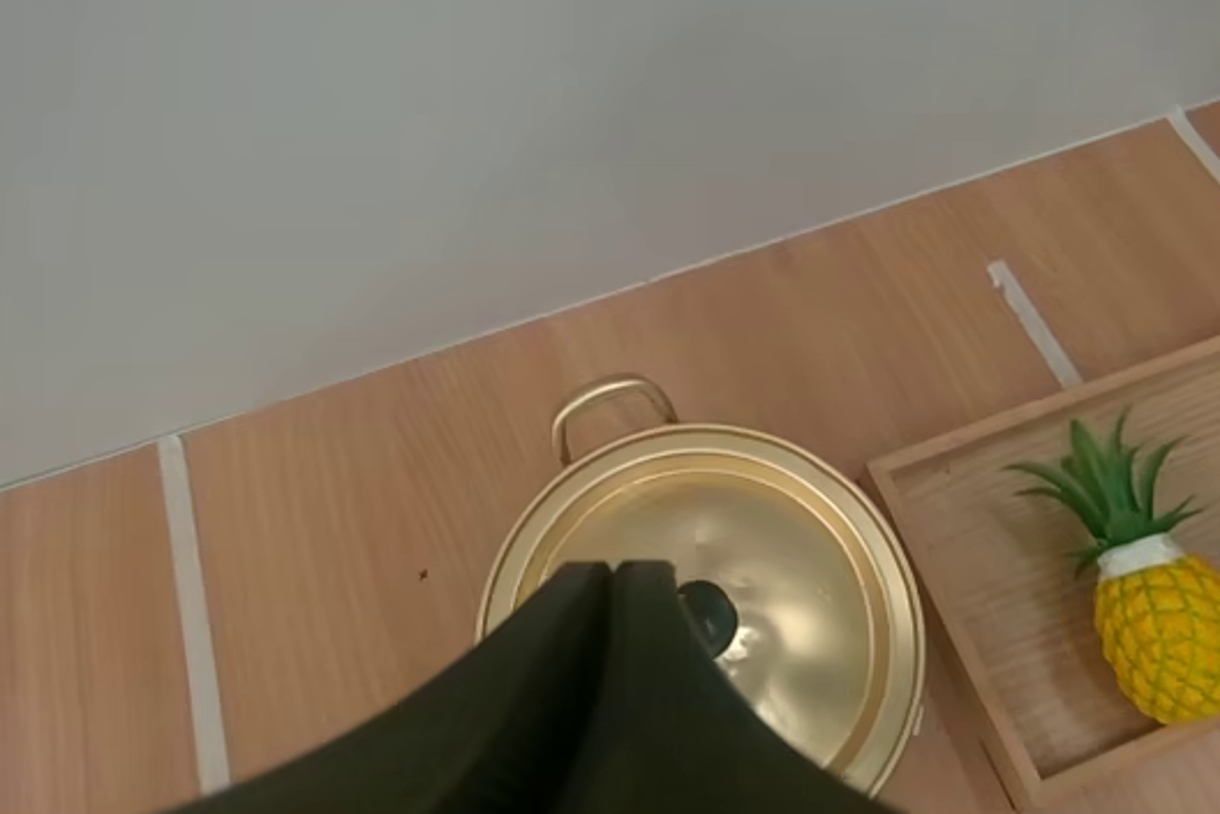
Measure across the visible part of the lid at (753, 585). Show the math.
Real span ≈ 16.5 cm
Endpoints: (535, 497), (925, 654)
Span in the image = sqrt((925 - 535)^2 + (654 - 497)^2) = 420 px
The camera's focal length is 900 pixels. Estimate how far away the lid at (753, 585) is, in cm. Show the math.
Distance = focal length * real span / span in the image = 900 * 16.5 / 420 = 35.4 cm
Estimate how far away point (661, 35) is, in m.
0.344
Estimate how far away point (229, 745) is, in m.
0.392
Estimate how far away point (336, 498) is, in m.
0.447
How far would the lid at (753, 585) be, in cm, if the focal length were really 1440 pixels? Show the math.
Distance = focal length * real span / span in the image = 1440 * 16.5 / 420 = 56.6 cm
